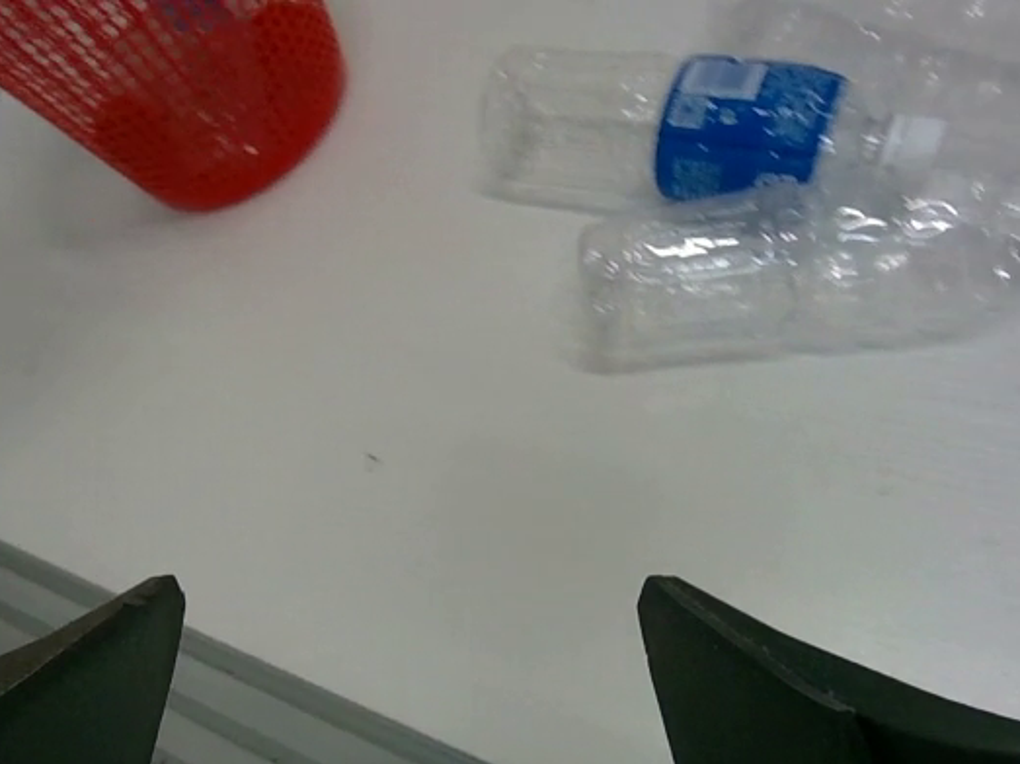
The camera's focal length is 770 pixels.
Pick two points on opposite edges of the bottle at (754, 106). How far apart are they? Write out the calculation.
Physical size ≈ 5.6 cm
Endpoints: (752, 186), (756, 59)
Size in pixels = √((756 − 752)² + (186 − 59)²) = 127 px
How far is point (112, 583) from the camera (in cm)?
44.0
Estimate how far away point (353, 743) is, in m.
0.350
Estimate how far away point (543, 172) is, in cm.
43.5
